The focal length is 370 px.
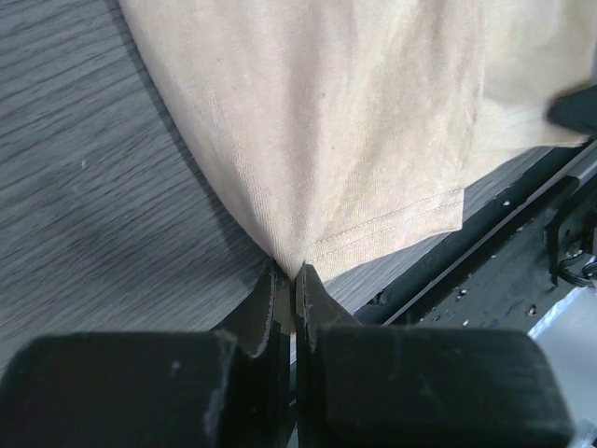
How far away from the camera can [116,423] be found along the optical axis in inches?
1.15

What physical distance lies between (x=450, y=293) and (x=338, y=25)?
0.564 ft

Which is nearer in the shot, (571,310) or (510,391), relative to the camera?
(510,391)

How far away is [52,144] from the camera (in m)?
0.101

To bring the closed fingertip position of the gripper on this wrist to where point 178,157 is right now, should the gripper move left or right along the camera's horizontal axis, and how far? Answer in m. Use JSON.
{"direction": "left", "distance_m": 0.036}

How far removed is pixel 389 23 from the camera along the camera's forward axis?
138mm

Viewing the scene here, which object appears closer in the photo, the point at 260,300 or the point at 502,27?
the point at 260,300

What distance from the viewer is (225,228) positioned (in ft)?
0.447

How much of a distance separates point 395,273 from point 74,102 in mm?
158

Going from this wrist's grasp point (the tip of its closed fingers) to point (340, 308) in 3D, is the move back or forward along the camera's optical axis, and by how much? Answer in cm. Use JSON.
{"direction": "back", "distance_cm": 5.6}

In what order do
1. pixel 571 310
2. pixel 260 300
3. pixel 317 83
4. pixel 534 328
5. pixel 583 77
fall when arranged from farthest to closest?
pixel 571 310, pixel 534 328, pixel 583 77, pixel 317 83, pixel 260 300

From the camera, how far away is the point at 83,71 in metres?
0.099

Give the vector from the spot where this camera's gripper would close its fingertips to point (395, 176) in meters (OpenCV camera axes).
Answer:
(0.045, -0.040, 0.010)

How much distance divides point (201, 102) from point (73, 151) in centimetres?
4.0

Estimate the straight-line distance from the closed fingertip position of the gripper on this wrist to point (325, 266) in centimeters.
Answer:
1.6

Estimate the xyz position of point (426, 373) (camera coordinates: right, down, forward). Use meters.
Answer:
(0.011, 0.013, 0.032)

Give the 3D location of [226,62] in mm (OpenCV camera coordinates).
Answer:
(-23, -51, 113)

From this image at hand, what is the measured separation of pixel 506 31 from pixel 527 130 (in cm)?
5.4

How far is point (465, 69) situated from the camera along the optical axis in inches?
6.27

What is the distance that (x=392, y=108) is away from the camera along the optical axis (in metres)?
0.151

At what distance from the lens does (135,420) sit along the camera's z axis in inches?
1.16

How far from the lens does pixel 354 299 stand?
7.28 inches

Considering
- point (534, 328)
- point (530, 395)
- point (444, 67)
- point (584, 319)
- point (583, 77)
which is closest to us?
point (530, 395)

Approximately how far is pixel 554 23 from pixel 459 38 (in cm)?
6.3

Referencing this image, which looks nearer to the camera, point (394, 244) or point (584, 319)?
point (394, 244)

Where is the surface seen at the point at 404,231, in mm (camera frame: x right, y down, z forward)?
(49, 3, 171)

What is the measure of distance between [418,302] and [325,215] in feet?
0.388
